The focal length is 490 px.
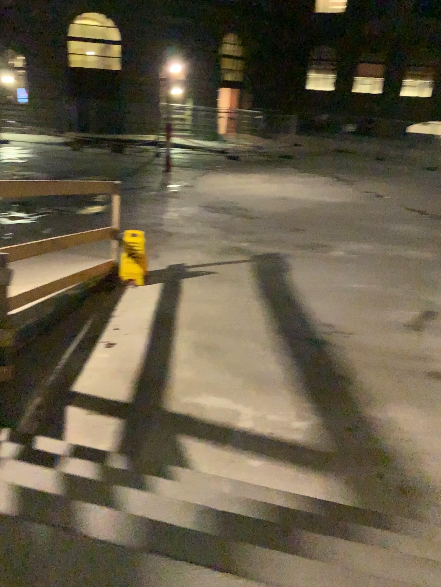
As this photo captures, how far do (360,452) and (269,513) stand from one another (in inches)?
50.5

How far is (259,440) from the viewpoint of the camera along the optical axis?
11.1ft

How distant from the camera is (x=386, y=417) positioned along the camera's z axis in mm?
3711

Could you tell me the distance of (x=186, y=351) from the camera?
4.48 meters

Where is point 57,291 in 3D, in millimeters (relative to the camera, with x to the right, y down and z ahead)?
(-1586, 41, 4762)

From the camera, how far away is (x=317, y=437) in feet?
11.3

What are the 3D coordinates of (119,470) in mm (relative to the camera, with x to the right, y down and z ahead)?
(-526, 962, 2555)

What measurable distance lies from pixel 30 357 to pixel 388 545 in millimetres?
3141

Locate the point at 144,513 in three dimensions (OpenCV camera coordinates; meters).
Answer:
(-0.31, 0.93, 1.99)

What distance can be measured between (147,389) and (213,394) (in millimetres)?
532

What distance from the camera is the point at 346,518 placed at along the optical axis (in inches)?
95.7

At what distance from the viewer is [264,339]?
4.76 meters

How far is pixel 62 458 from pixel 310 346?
272cm

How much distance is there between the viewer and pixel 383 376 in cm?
425

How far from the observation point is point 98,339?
456 centimetres

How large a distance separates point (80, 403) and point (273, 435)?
1.44m

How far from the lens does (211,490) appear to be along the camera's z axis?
2.52 metres

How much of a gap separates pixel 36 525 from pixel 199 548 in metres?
0.58
